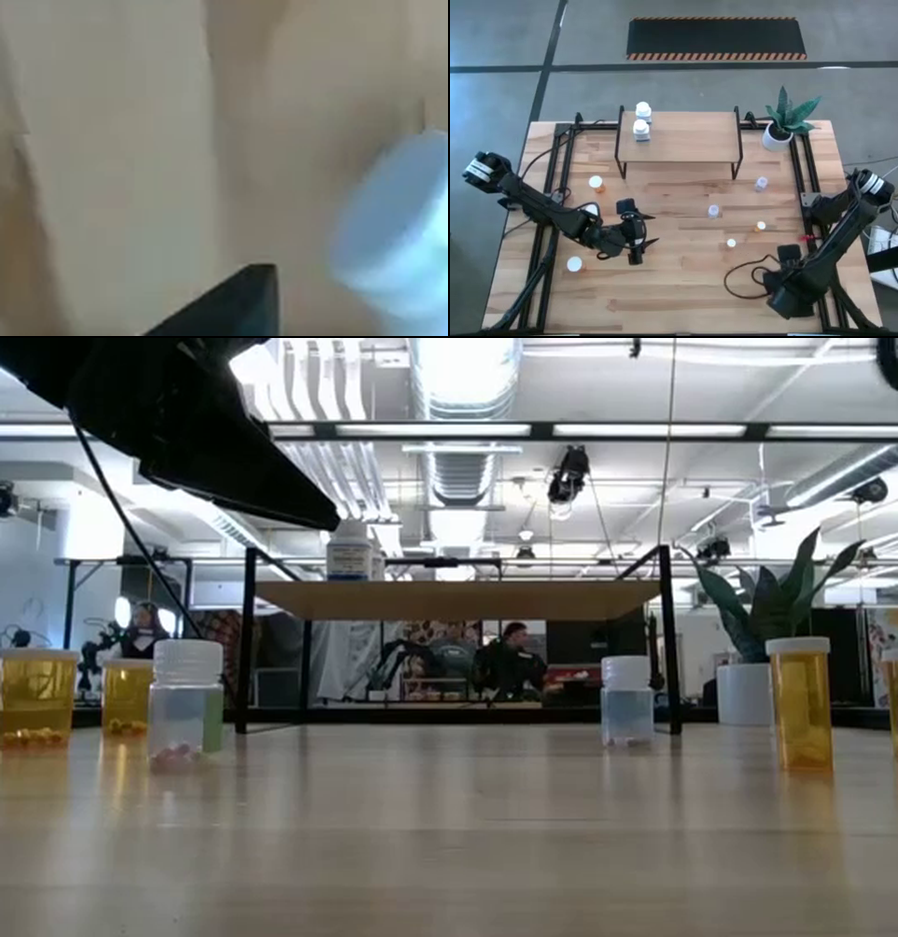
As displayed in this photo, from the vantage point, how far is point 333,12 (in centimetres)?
16.3

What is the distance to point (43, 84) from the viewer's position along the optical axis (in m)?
0.19

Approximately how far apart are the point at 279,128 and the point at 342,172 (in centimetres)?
1.9

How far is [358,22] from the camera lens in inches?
6.42

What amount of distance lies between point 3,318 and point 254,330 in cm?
15.6

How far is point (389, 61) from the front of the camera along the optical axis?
0.546 ft

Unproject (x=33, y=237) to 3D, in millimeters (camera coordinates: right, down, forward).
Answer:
(-48, 18, 211)

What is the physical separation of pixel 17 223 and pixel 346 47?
9.9 cm

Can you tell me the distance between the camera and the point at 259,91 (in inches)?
6.96

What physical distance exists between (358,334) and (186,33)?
0.10 m

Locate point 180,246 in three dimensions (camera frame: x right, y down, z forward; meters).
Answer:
(-0.011, 0.021, 0.204)

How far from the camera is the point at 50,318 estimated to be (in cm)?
22.6

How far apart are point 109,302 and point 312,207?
2.59 inches

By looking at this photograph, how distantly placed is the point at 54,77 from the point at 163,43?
1.09 inches

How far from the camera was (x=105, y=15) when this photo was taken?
0.571 ft

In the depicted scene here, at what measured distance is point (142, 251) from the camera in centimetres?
20.7

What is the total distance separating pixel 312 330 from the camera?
0.697 ft

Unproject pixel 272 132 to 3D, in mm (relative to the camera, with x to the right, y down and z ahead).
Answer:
(12, -8, 182)
